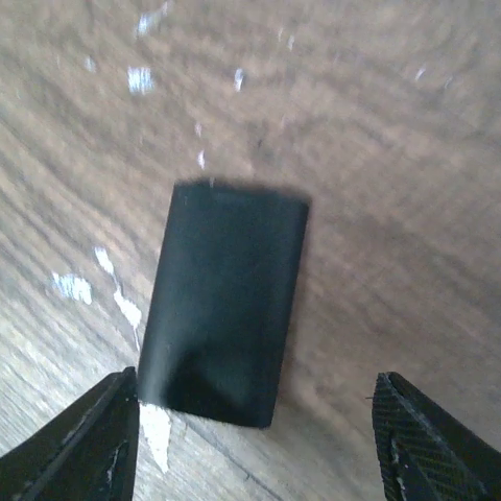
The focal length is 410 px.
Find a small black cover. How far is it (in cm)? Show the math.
Location: (223, 289)
Opposite edges: (201, 416), (241, 188)
Size in pixels = √((241 - 201)² + (416 - 188)²) = 231 px
Actual size ≈ 6.2 cm
Distance from the camera = focal length · actual size / size in pixels = 410 · 6.2 / 231 = 11.0 cm
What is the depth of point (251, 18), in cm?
11.8
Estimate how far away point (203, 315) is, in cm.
11.2
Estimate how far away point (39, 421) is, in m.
0.127
